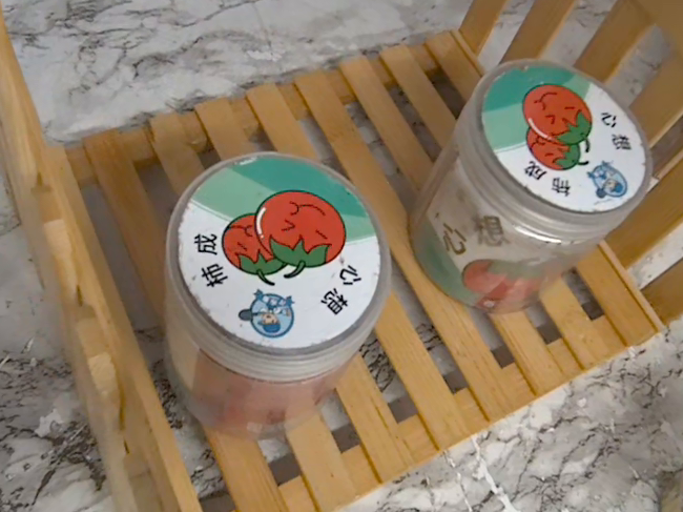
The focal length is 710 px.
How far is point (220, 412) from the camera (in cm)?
28.4
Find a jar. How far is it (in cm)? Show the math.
Position in the image: (278, 274)
Endpoints: (166, 294), (388, 294)
Apparent span = 388 − 166 = 222 px
Real span ≈ 7.9 cm
Depth = focal length × real span ÷ apparent span = 710 × 7.9 ÷ 222 = 25.3 cm
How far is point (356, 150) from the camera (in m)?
0.398
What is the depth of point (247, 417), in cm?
28.3
